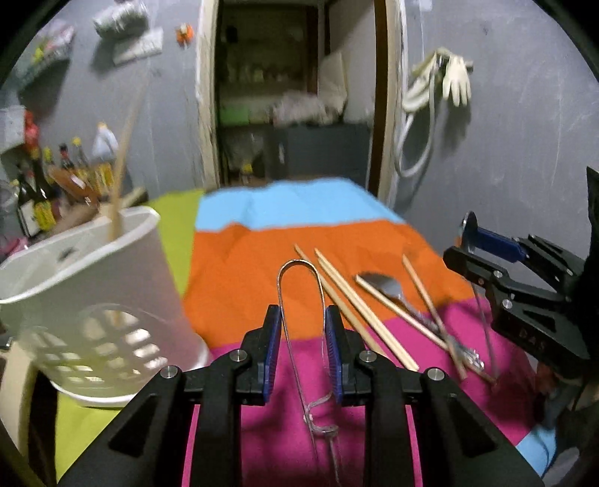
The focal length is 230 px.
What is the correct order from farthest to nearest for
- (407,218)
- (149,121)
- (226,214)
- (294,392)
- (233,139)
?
(233,139) → (407,218) → (149,121) → (226,214) → (294,392)

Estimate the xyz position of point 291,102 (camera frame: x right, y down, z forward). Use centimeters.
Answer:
(-5.1, -84.1, 109.1)

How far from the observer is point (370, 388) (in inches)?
2.54

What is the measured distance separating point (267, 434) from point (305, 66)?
2.219m

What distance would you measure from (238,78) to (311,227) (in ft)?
6.102

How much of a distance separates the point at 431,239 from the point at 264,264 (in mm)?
840

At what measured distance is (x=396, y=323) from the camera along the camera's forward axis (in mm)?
200

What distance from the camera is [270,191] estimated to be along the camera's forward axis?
440 millimetres

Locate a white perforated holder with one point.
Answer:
(90, 285)

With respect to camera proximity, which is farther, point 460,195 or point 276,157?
point 276,157

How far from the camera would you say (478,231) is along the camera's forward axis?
0.154m

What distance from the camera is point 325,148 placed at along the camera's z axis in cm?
110.7

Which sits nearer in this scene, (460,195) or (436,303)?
(436,303)

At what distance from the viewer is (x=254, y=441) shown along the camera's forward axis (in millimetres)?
112

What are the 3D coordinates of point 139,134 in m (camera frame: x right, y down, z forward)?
(-0.510, -0.373, 0.519)

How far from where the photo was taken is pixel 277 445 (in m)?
0.111

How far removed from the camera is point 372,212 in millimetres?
387

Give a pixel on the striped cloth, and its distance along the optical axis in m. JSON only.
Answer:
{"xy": [243, 270], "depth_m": 0.260}

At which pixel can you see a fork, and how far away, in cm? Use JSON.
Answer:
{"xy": [386, 287], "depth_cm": 22.7}

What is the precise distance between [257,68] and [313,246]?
194.5 cm
